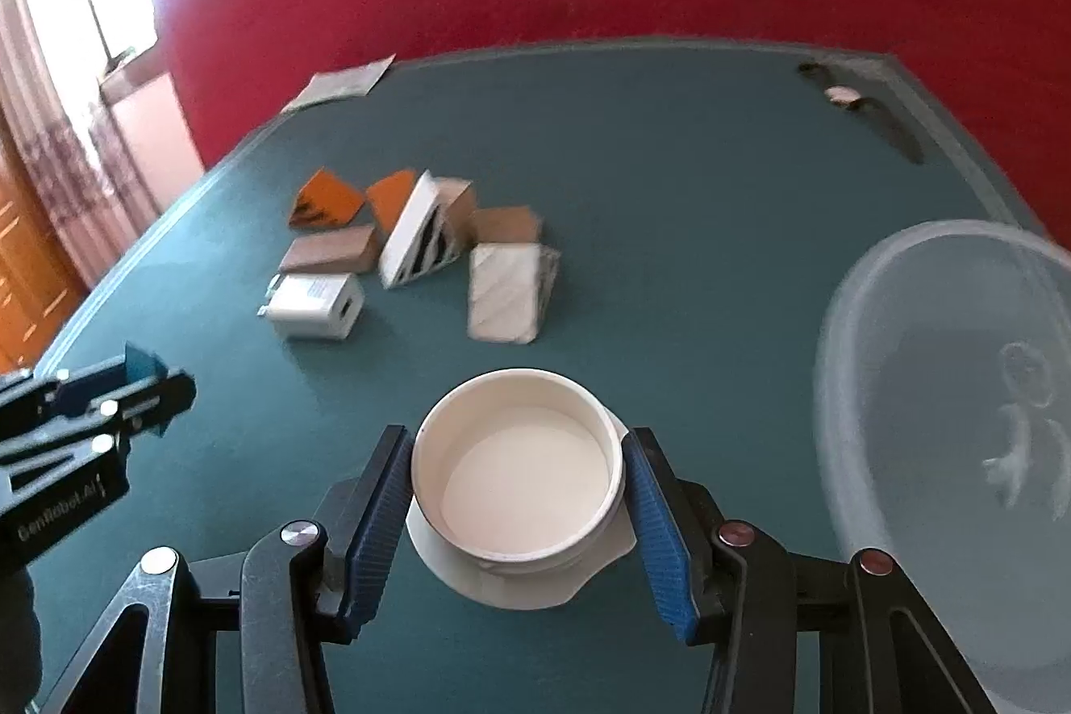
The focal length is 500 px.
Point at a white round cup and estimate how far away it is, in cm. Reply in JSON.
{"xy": [515, 461], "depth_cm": 12.0}
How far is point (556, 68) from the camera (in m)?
0.47
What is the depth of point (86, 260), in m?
1.55
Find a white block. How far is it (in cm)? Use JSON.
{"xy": [511, 279], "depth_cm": 22.6}
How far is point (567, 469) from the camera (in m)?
0.12
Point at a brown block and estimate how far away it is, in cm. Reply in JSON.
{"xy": [350, 250], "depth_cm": 27.7}
